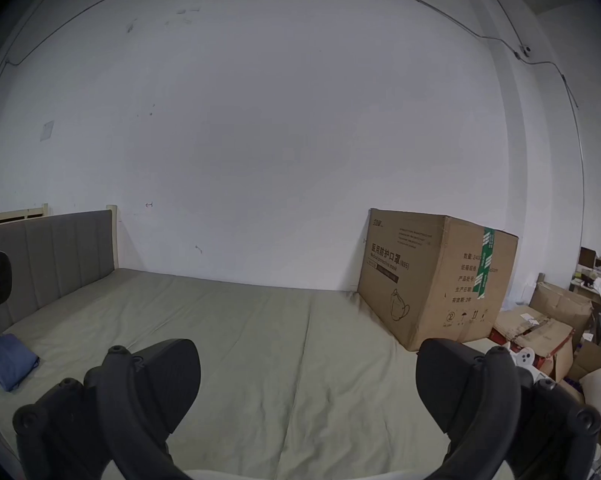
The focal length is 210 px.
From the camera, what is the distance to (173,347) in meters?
0.073

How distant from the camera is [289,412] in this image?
1.224ft

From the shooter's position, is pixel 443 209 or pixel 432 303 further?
pixel 443 209

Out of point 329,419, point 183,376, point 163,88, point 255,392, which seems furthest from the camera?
point 163,88

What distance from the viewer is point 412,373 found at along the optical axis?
0.513 m

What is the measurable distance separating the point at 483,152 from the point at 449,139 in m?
0.385

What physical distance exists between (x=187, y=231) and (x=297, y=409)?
3.318 feet

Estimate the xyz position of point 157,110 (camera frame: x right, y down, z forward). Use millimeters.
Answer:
(-838, -757, 922)

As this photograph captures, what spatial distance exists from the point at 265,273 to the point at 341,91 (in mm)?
1116

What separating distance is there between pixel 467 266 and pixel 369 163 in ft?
2.473

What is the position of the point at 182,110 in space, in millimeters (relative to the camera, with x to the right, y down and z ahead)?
(-664, -727, 947)

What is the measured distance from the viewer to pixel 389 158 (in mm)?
1108

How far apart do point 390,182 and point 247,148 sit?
2.676 feet

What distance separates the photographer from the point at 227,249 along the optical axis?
1109 millimetres

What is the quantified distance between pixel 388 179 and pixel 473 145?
813mm

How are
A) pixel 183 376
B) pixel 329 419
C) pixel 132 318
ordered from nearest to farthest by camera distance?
pixel 183 376 < pixel 329 419 < pixel 132 318

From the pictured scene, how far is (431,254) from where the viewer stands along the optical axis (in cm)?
62.7

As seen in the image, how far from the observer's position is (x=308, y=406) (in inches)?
15.72

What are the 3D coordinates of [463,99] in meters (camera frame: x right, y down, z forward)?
(1.176, -1.041, 1.031)

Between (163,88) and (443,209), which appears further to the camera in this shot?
(443,209)

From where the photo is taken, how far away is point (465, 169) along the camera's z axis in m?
1.144

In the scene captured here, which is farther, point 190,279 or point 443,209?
point 443,209

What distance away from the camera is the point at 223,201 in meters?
1.067
